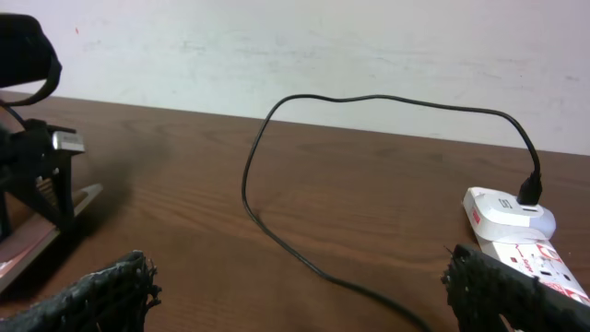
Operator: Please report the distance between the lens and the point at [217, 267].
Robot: About 11.8 inches.
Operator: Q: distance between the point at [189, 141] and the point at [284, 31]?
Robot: About 10.3 inches.
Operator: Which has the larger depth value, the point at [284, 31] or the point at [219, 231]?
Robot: The point at [284, 31].
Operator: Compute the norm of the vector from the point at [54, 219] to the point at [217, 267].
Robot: About 6.6 inches.
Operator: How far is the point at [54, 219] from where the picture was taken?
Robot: About 11.6 inches.
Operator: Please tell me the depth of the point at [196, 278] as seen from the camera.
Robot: About 11.4 inches.
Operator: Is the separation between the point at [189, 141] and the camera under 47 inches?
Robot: Yes.
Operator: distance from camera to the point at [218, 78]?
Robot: About 24.2 inches.
